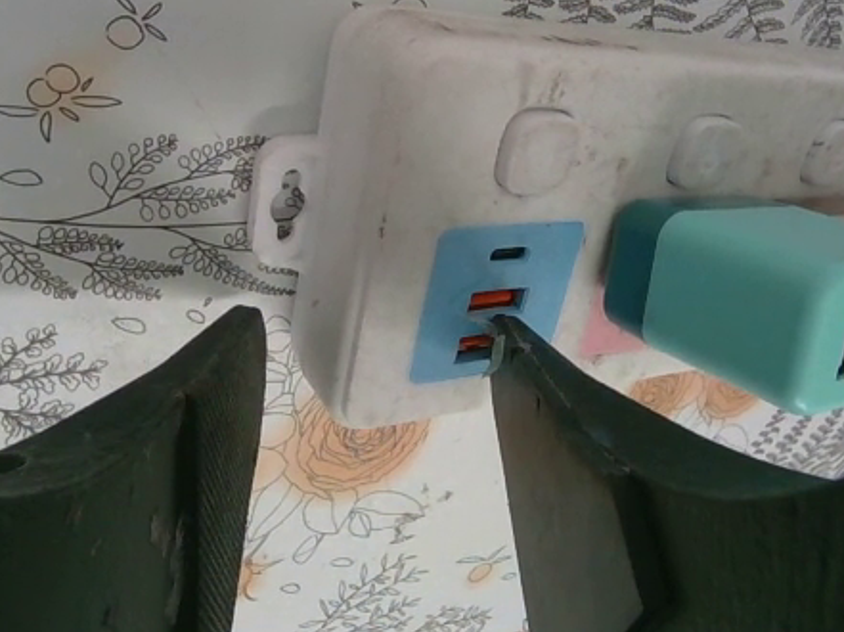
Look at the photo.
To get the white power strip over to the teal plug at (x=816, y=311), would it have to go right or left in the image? Right.
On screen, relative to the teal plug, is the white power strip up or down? Up.
